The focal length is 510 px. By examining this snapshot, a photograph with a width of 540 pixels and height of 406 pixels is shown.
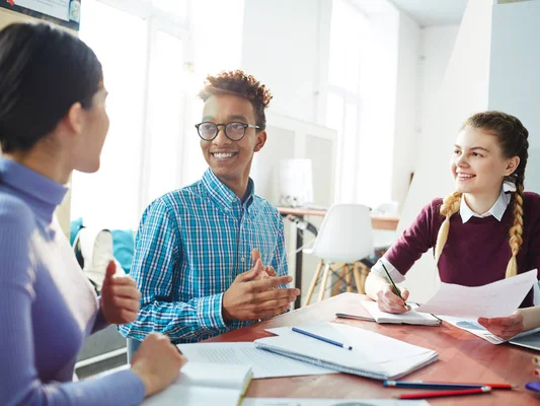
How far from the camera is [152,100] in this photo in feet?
13.6

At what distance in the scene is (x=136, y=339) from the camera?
126 centimetres

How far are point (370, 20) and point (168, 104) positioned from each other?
466 cm

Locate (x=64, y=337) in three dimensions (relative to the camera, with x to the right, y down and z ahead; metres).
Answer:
(-0.28, 0.18, 0.70)

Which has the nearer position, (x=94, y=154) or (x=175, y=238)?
(x=94, y=154)

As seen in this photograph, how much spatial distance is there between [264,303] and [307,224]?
3.11 m

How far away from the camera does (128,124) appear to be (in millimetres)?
3952

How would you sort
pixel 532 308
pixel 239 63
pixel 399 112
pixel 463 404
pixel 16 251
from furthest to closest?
1. pixel 399 112
2. pixel 239 63
3. pixel 532 308
4. pixel 463 404
5. pixel 16 251

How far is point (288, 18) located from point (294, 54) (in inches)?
13.7

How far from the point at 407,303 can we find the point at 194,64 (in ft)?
11.5

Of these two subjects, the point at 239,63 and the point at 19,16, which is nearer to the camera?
the point at 19,16

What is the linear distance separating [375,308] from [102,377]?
34.7 inches

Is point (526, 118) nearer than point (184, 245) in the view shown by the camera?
No

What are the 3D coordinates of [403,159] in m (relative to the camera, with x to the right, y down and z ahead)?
(2.10, -0.68, 8.04)

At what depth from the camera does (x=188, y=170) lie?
14.7 feet

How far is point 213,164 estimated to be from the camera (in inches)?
58.1

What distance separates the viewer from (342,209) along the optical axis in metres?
3.71

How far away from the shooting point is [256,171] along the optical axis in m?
4.40

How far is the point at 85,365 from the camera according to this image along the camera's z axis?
284 centimetres

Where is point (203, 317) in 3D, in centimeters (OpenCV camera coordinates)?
(-15, 26, 115)

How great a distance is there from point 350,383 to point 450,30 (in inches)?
332

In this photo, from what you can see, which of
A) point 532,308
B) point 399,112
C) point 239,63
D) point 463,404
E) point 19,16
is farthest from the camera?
point 399,112

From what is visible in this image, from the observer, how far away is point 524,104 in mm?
2118
